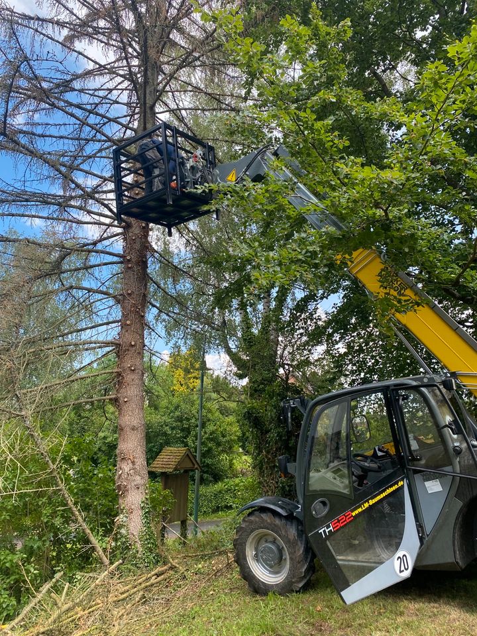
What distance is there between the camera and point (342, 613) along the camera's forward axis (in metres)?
4.20

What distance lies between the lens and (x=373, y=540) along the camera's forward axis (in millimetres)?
4297

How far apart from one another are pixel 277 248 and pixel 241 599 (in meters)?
3.57

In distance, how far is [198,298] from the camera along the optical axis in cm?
942

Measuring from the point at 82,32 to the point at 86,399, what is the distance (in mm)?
6009

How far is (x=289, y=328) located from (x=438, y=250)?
4083 mm

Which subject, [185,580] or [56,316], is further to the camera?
[56,316]

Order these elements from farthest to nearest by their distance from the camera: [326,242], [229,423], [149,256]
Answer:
[229,423] > [149,256] > [326,242]

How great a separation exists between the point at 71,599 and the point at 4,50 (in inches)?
301

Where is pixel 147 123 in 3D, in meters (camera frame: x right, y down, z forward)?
(-1.54, -3.29, 8.27)

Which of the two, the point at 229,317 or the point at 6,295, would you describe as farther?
the point at 229,317

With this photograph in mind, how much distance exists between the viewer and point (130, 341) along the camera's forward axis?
25.6ft

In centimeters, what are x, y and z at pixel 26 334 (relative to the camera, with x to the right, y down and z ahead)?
(-288, 23, 663)

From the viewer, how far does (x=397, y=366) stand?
7.50 m

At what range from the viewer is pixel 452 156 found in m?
4.36

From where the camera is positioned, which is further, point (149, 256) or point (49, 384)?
point (149, 256)

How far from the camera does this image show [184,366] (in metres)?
9.68

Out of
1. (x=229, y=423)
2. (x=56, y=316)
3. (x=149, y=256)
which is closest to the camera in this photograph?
(x=56, y=316)

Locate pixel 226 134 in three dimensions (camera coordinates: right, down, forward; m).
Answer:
(-0.17, -2.66, 7.09)

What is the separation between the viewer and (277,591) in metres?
4.80

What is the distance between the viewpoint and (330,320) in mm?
8594

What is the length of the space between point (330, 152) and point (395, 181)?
102 cm

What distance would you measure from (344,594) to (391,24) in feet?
27.7
